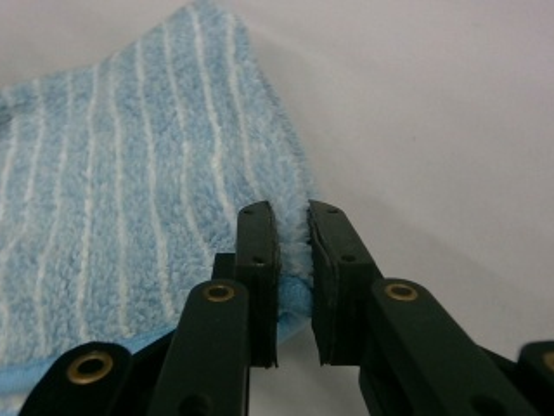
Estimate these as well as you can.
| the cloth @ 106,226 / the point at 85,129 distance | 57 millimetres |
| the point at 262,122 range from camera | 146 millimetres |
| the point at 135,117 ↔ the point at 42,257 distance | 72 millimetres |
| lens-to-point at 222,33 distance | 173 millimetres |
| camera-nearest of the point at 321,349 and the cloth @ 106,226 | the point at 321,349 |
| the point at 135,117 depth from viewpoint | 167 millimetres |
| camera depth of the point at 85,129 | 169 millimetres |
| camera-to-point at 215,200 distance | 131 millimetres |
